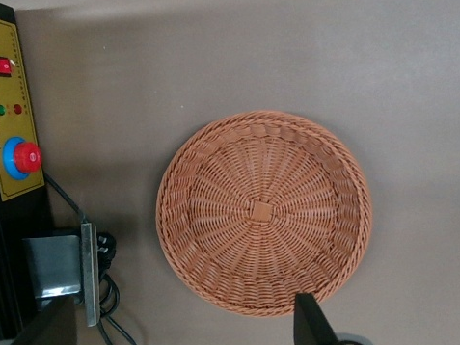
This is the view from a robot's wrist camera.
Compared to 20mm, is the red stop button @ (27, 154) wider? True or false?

true

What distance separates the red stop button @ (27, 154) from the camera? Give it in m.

0.491m

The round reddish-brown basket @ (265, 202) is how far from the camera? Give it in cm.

55.1cm

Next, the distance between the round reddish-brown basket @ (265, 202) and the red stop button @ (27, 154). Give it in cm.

33.1cm

